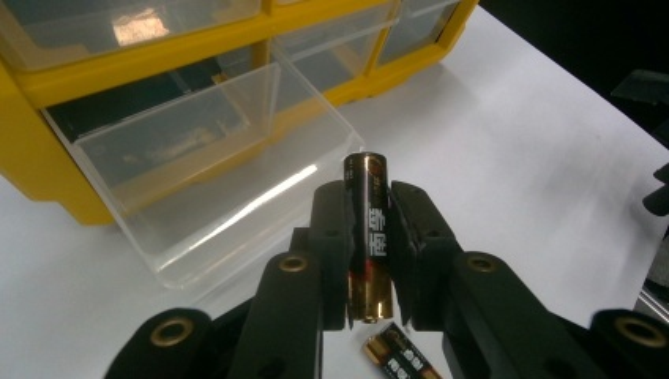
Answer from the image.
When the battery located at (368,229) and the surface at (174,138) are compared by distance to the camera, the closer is the battery located at (368,229).
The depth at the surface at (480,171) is 339mm.
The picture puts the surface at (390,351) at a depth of 223mm.
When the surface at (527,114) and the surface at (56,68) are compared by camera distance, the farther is the surface at (527,114).
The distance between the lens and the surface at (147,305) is 212mm.
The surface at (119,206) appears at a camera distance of 206mm.
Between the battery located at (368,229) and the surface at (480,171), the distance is 287mm.
